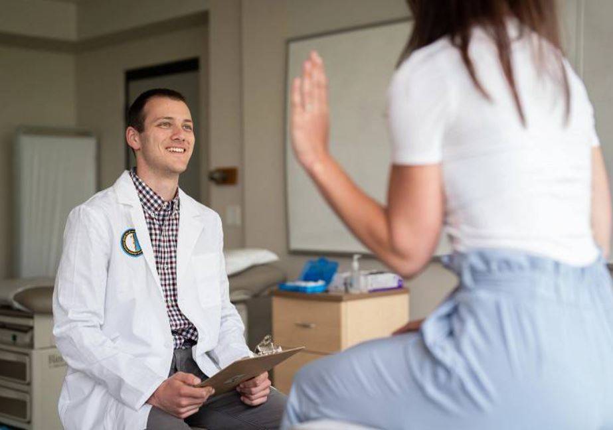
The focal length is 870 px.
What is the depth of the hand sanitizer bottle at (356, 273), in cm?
429.7
